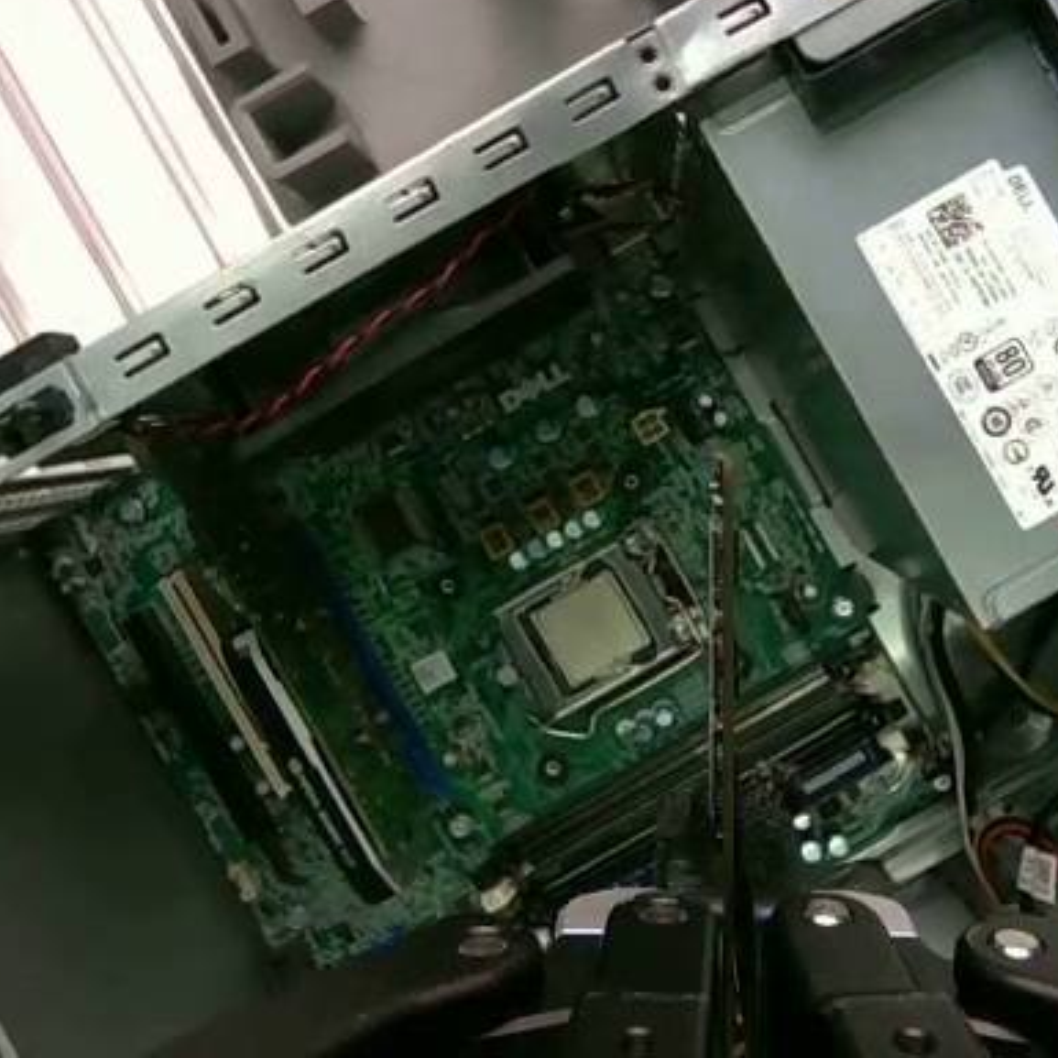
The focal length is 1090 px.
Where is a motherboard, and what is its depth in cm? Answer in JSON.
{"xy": [452, 729], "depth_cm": 38.6}
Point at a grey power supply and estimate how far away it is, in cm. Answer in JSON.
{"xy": [965, 303], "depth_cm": 24.8}
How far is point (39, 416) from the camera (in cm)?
22.7
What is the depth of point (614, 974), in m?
0.098
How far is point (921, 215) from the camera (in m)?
0.248
